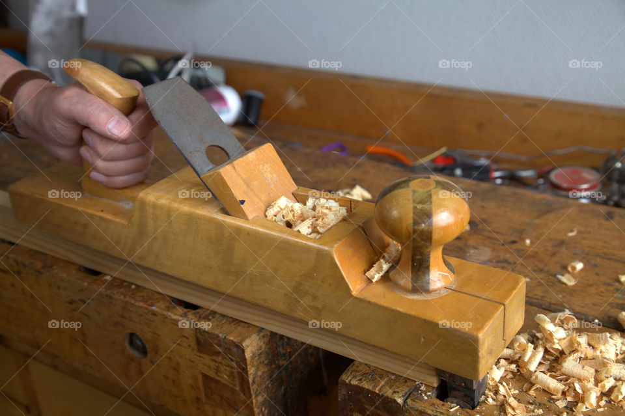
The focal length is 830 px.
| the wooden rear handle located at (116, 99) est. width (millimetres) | 43 |
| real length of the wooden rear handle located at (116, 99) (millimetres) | 122 |
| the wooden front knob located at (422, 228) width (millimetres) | 61 |
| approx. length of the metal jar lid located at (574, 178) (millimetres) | 65 |
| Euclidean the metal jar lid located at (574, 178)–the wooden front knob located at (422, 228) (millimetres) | 527 |
